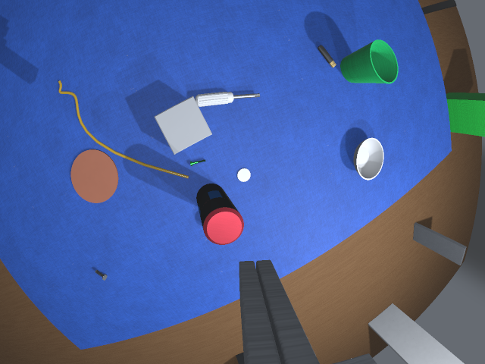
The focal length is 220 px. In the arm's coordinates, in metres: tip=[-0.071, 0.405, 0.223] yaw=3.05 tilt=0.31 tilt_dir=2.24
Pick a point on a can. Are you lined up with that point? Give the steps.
Can: at (218, 215)
Spot straight below the gripper: (201, 171)
Gap right in the image ≈ 0.007 m
Gap up in the image ≈ -0.030 m
Image right, in the arm's axes = (cos(yaw), sin(yaw)) = (cos(3.05), sin(3.05)) = (-0.996, 0.091)
Image up, in the arm's axes = (-sin(yaw), cos(yaw)) = (-0.091, -0.996)
Move = gap right × image right + gap up × image up = 0.007 × (-0.996, 0.091) + (-0.030) × (-0.091, -0.996) = (-0.004, 0.031) m
Target = tip + move = (-0.071, 0.405) + (-0.004, 0.031) = (-0.075, 0.436) m
Distance to move = √((-0.004)² + 0.031²) = 0.031 m
Lined up (within 0.02 m)? 0.031 ≥ 0.02, so no
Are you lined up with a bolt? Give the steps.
Bolt: at (196, 162)
Spot straight below the gripper: (201, 171)
Gap right in the image ≈ -0.009 m
Gap up in the image ≈ 0.018 m
Image right, in the arm's axes = (cos(yaw), sin(yaw)) = (cos(3.05), sin(3.05)) = (-0.996, 0.091)
Image up, in the arm's axes = (-sin(yaw), cos(yaw)) = (-0.091, -0.996)
Move = gap right × image right + gap up × image up = -0.009 × (-0.996, 0.091) + 0.018 × (-0.091, -0.996) = (0.007, -0.019) m
Target = tip + move = (-0.071, 0.405) + (0.007, -0.019) = (-0.064, 0.386) m
Distance to move = √(0.007² + (-0.019)²) = 0.02025 m
Lined up (within 0.02 m)? 0.02025 ≥ 0.02, so no
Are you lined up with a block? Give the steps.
Block: at (183, 125)
Spot straight below the gripper: (201, 171)
Gap right in the image ≈ -0.029 m
Gap up in the image ≈ 0.081 m
Image right, in the arm's axes = (cos(yaw), sin(yaw)) = (cos(3.05), sin(3.05)) = (-0.996, 0.091)
Image up, in the arm's axes = (-sin(yaw), cos(yaw)) = (-0.091, -0.996)
Move = gap right × image right + gap up × image up = -0.029 × (-0.996, 0.091) + 0.081 × (-0.091, -0.996) = (0.022, -0.083) m
Target = tip + move = (-0.071, 0.405) + (0.022, -0.083) = (-0.049, 0.322) m
Distance to move = √(0.022² + (-0.083)²) = 0.086 m
Lined up (within 0.02 m)? 0.086 ≥ 0.02, so no
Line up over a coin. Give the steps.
Coin: at (243, 174)
Spot straight below the gripper: (201, 171)
Gap right in the image ≈ 0.075 m
Gap up in the image ≈ -0.009 m
Image right, in the arm's axes = (cos(yaw), sin(yaw)) = (cos(3.05), sin(3.05)) = (-0.996, 0.091)
Image up, in the arm's axes = (-sin(yaw), cos(yaw)) = (-0.091, -0.996)
Move = gap right × image right + gap up × image up = 0.075 × (-0.996, 0.091) + (-0.009) × (-0.091, -0.996) = (-0.074, 0.016) m
Target = tip + move = (-0.071, 0.405) + (-0.074, 0.016) = (-0.145, 0.421) m
Distance to move = √((-0.074)² + 0.016²) = 0.076 m
Already lined up (within 0.02 m)? 0.076 ≥ 0.02, so no
